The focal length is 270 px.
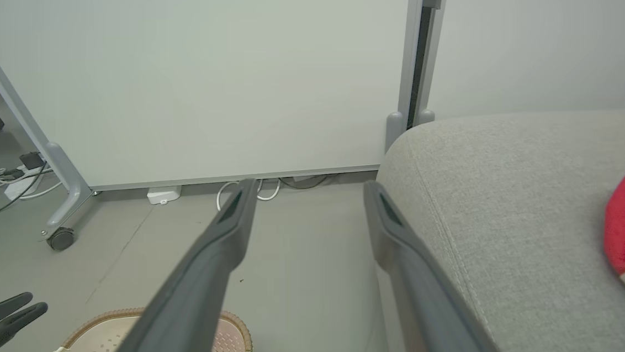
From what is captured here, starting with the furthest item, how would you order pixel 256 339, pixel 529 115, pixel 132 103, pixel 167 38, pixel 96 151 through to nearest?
pixel 96 151, pixel 132 103, pixel 167 38, pixel 256 339, pixel 529 115

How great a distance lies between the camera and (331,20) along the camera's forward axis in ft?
1.84

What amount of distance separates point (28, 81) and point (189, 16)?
0.46m

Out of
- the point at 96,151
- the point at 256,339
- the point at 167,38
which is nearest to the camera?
the point at 256,339

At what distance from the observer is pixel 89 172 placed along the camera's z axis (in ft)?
2.63

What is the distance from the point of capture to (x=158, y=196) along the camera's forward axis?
85.3 centimetres

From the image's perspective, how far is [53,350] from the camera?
1.692 feet

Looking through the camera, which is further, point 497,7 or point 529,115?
point 497,7

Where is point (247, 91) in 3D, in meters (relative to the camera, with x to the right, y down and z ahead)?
(-0.160, -0.206, 0.654)

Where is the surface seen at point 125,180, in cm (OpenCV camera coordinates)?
(-57.9, 1.5, 82.1)

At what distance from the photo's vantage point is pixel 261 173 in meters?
0.81

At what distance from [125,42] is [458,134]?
0.69 m

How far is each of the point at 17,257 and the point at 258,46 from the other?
89.7cm

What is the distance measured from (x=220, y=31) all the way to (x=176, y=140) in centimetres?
31.8

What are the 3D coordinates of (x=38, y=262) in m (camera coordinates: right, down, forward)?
(-0.753, 0.237, 0.703)

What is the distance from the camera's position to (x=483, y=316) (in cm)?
19.3

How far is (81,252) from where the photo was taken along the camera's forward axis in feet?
2.37

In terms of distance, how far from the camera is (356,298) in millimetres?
559

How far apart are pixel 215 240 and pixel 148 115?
0.75 meters

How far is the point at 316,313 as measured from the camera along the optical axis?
0.54 metres

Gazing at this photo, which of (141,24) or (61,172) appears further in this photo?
(61,172)

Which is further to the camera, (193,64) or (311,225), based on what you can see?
(311,225)

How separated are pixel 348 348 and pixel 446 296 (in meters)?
0.51
